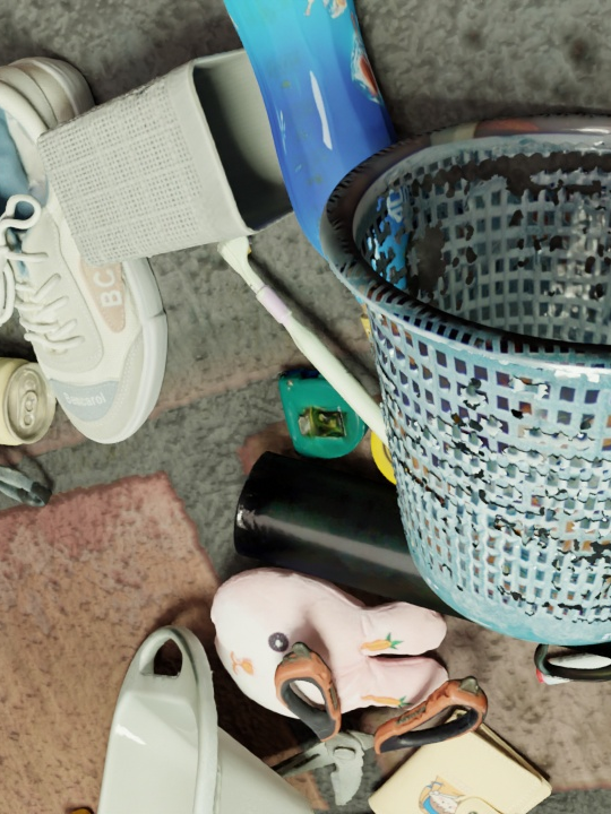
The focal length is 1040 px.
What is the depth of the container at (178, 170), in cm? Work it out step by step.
Opposite edges: (52, 192), (271, 128)
Actual size across the view: about 12.5 cm
Size in the image = sqrt((271 - 52)^2 + (192 - 128)^2) = 228 px
Distance = focal length * actual size / size in the image = 1040 * 12.5 / 228 = 57.0 cm
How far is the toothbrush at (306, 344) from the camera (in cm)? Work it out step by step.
Opposite edges: (220, 243), (395, 479)
Actual size across the view: about 17.1 cm
Size in the image = sqrt((395 - 220)^2 + (479 - 243)^2) = 294 px
Distance = focal length * actual size / size in the image = 1040 * 17.1 / 294 = 60.5 cm
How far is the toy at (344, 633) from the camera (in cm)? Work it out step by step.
Opposite edges: (210, 614), (449, 678)
Actual size across the view: about 16.4 cm
Size in the image = sqrt((449 - 210)^2 + (678 - 614)^2) = 247 px
Distance = focal length * actual size / size in the image = 1040 * 16.4 / 247 = 69.1 cm
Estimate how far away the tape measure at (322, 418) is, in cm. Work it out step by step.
Opposite edges: (278, 376), (348, 454)
Actual size across the view: about 6.3 cm
Size in the image = sqrt((348 - 278)^2 + (454 - 376)^2) = 105 px
Distance = focal length * actual size / size in the image = 1040 * 6.3 / 105 = 62.4 cm
